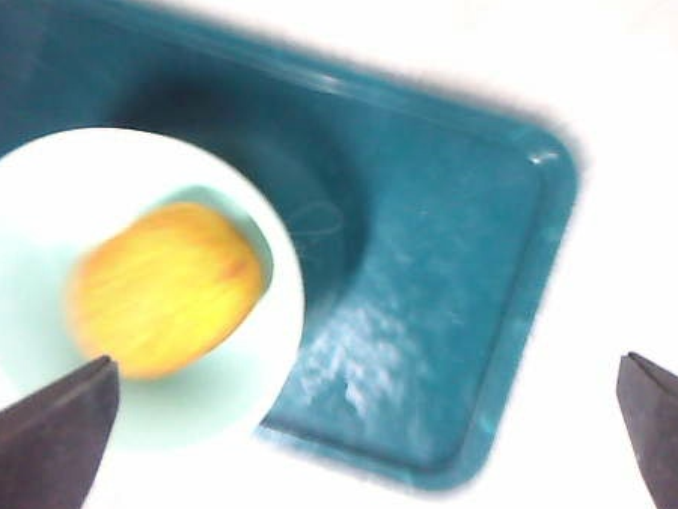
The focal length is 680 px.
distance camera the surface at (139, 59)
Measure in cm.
about 27.0 centimetres
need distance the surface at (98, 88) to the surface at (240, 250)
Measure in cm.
about 9.4 centimetres
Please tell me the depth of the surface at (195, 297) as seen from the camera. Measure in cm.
about 23.8 centimetres
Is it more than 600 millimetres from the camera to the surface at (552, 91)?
no
